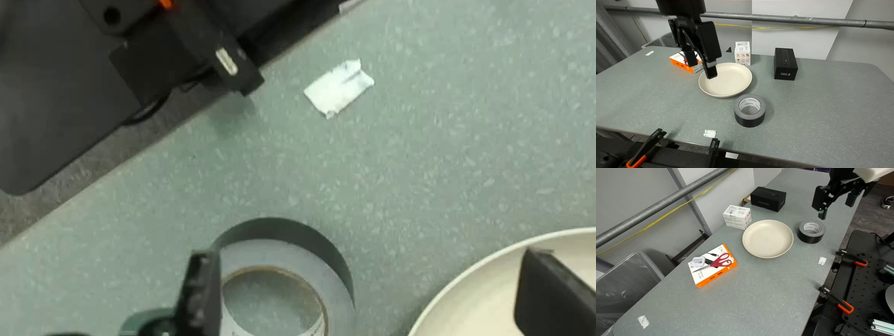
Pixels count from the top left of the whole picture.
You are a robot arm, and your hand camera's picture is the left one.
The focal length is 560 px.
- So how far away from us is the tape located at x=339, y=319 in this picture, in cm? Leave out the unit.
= 36.2
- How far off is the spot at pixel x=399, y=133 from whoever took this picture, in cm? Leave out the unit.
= 39.0
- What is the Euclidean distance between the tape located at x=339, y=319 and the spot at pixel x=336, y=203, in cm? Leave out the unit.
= 8.2
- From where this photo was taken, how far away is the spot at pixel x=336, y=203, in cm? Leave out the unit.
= 40.1
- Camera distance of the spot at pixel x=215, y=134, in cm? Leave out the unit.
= 39.8
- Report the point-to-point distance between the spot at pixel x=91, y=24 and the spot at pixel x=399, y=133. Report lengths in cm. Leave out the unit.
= 22.5
